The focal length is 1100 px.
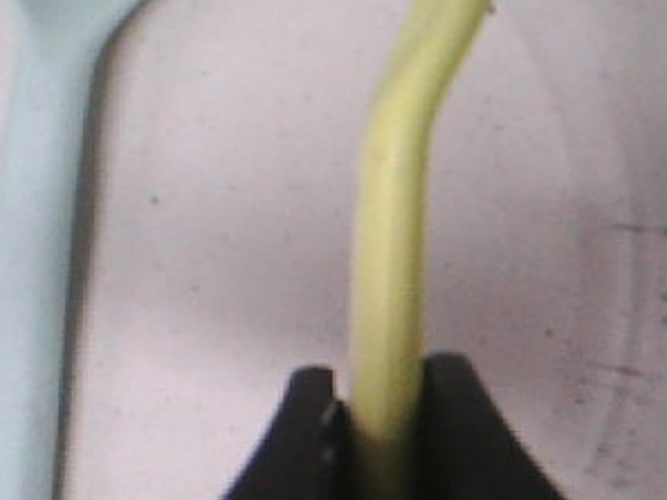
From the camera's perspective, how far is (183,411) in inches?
7.45

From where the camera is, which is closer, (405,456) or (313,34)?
(405,456)

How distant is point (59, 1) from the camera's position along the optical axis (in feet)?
0.568

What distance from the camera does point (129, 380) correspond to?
189 millimetres

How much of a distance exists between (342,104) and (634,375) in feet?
0.207

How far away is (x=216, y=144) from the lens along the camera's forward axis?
182mm

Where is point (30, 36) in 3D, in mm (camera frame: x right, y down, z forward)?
(-48, -34, 175)

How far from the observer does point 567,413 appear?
0.598 ft

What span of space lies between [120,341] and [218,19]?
0.056 meters

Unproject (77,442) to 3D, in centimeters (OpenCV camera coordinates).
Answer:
(-4.2, 3.2, 19.0)

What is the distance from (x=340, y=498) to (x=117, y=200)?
0.101 m

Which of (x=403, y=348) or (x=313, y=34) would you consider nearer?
(x=403, y=348)

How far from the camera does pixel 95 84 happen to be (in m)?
0.180

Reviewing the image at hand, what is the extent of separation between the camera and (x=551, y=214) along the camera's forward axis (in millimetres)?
181

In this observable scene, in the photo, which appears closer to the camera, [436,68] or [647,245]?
[436,68]

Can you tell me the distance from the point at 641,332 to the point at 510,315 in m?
0.021

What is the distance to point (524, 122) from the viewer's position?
0.178 meters

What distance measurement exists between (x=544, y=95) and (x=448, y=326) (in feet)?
0.136

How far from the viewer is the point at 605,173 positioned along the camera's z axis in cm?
17.9

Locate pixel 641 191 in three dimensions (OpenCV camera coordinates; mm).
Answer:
(49, -9, 174)
